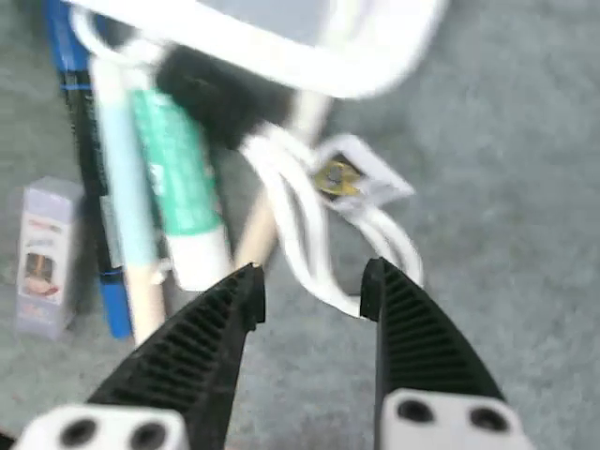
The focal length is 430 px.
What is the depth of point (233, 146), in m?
0.136
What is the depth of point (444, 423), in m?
0.073
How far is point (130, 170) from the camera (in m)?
0.139
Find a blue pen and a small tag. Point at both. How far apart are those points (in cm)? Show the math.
Blue pen: at (69, 55), depth ≈ 12.8 cm
Small tag: at (352, 178), depth ≈ 13.7 cm
Offset in the image plane ≈ 9.3 cm
Depth offset = 13.7 − 12.8 = 0.9 cm
Distance = √(offset in the image plane² + depth offset²) = √(9.3² + 0.9²) = 9.3 cm
